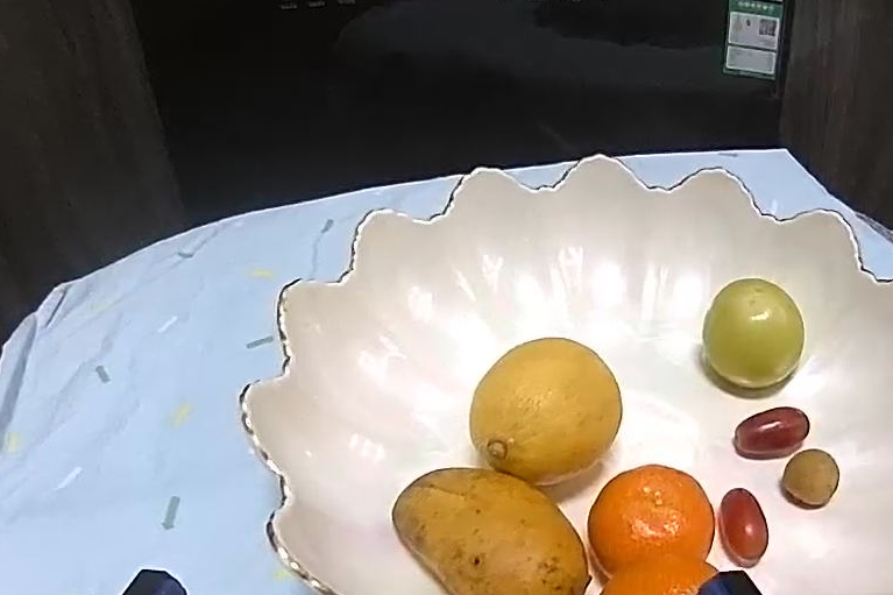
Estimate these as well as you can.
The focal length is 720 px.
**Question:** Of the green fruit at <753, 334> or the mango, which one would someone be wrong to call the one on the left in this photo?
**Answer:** the green fruit

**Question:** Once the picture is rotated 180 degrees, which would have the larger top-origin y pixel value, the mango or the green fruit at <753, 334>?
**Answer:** the green fruit

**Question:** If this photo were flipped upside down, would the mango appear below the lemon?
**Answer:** no

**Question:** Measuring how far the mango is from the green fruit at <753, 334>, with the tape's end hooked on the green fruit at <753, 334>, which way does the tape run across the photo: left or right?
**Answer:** left

